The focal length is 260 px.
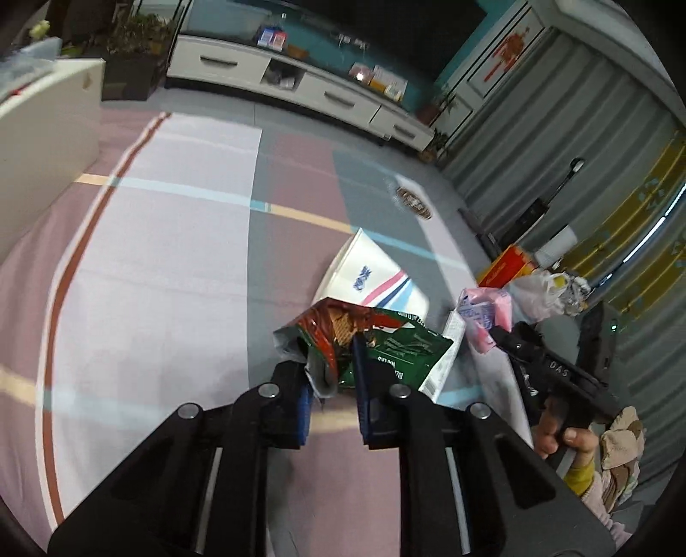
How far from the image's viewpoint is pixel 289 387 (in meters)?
0.081

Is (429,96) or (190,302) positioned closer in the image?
(190,302)

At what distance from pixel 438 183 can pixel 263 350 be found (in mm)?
2386

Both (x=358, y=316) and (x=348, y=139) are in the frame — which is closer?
(x=358, y=316)

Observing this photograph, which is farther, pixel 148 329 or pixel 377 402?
pixel 148 329

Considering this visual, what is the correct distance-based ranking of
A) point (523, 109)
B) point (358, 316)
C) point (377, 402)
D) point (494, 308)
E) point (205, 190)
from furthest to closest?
1. point (523, 109)
2. point (494, 308)
3. point (205, 190)
4. point (358, 316)
5. point (377, 402)

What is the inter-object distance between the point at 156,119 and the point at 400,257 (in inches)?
15.53

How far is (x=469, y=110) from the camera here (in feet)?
6.486

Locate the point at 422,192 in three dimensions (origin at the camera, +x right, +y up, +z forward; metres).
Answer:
(0.197, 0.182, 0.530)

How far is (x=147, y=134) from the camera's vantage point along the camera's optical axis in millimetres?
238

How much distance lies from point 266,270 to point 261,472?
0.189 metres

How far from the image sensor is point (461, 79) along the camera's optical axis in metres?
1.668

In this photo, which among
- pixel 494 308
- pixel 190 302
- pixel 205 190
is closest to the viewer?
pixel 190 302

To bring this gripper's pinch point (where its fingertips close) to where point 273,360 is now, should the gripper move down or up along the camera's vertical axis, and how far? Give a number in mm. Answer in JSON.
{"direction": "down", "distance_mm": 26}

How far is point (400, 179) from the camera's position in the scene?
506 millimetres

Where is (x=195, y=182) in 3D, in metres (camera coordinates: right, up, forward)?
(-0.144, 0.099, 0.238)

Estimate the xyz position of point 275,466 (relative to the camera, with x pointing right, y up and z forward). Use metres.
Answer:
(-0.037, -0.124, 0.137)

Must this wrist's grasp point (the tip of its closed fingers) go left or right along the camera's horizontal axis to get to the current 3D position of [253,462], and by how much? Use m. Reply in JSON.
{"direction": "left", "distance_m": 0.018}

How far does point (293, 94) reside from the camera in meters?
1.395

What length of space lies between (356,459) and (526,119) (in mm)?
2782

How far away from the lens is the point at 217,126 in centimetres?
31.4

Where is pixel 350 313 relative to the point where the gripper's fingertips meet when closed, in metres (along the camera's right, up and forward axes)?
(0.009, 0.017, -0.003)

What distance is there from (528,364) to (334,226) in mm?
265

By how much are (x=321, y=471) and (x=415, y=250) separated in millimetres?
309

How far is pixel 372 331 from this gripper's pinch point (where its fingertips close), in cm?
2.2

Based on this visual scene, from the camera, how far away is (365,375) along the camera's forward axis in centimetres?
8.8

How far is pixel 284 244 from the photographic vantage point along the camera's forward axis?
0.250 metres
